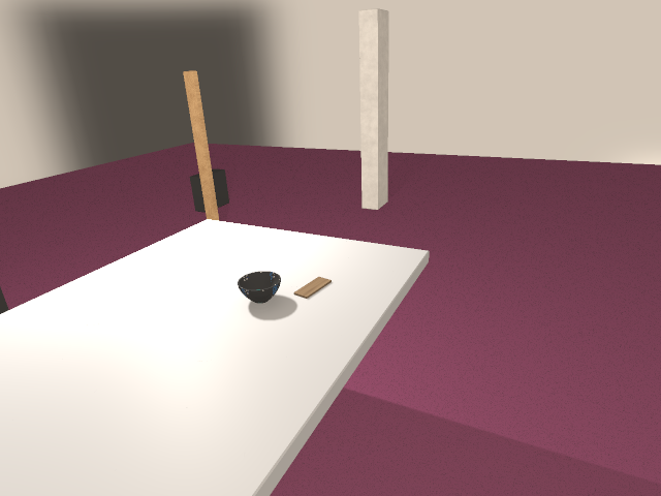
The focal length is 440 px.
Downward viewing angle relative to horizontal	23 deg
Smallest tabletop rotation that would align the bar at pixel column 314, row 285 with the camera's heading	37 deg
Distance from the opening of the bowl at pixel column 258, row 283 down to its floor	37 mm
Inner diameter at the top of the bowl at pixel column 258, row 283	75 mm
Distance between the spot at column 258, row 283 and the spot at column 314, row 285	109 mm
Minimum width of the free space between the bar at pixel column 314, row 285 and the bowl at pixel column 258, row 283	33 mm
